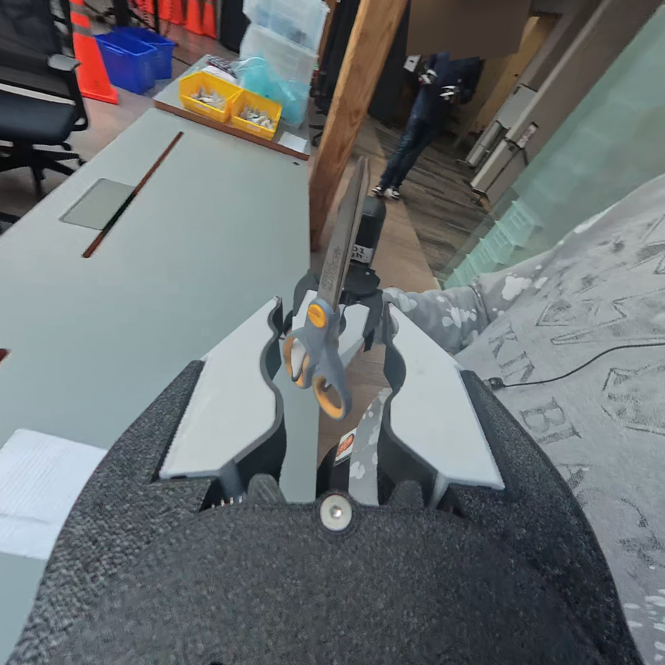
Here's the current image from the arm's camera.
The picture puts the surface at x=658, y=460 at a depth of 15.9 centimetres.
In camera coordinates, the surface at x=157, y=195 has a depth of 91.8 centimetres.
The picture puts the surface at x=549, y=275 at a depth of 27.1 centimetres.
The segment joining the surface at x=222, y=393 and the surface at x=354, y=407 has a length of 153.7 centimetres.
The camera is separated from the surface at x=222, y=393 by 8.2 centimetres.
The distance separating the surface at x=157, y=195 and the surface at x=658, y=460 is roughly 119.5 centimetres.
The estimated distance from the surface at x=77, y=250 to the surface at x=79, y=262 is 5.1 centimetres.
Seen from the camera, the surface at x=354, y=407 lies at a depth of 155.7 centimetres.
